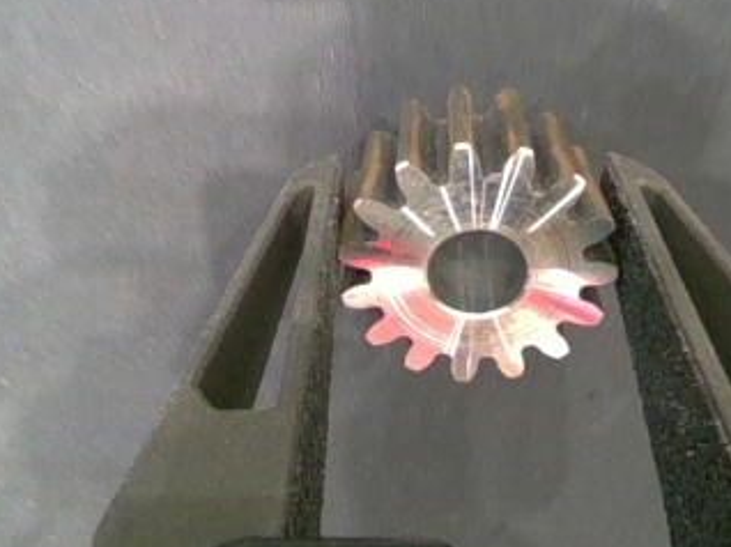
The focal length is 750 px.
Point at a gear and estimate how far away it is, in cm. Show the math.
Position in the image: (479, 270)
Edges: (468, 92), (483, 356)
Span in the image = √((483 - 468)² + (356 - 92)²) = 264 px
Physical span ≈ 4.2 cm
Depth = focal length × physical span / span in the image = 750 × 4.2 / 264 = 11.9 cm
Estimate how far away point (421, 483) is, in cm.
18.1
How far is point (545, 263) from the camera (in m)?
0.109
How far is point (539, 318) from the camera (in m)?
0.111
